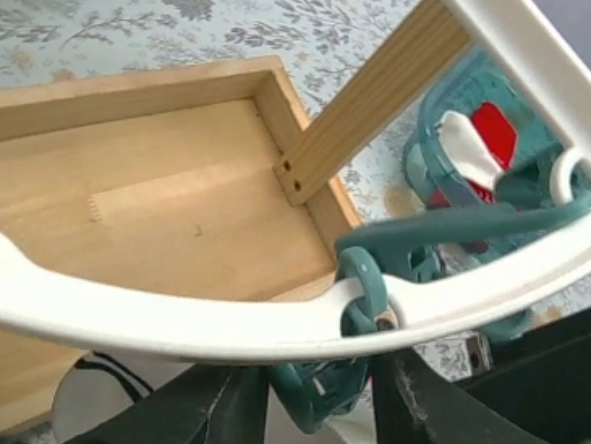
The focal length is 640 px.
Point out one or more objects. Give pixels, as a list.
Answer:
- hanger (190, 320)

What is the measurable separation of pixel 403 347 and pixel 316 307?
17 millimetres

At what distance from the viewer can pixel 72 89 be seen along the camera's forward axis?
51.6cm

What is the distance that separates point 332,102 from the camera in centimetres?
54.7

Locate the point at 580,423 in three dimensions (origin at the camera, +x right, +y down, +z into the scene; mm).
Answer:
(80, 57, 172)

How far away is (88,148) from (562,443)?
1.543ft

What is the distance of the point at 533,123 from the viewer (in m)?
0.896

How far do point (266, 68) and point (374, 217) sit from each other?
7.54 inches

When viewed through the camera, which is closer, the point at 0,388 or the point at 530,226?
the point at 530,226

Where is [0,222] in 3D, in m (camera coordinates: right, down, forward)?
(-0.224, 0.001, 0.493)

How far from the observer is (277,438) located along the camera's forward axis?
0.693 feet

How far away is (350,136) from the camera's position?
542 millimetres

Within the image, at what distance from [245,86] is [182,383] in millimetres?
555

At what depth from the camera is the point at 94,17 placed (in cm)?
61.8

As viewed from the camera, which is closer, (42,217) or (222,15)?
(42,217)

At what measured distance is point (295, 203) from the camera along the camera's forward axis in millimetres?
623

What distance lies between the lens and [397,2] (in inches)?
33.77

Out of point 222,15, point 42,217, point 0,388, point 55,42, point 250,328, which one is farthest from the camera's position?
point 222,15
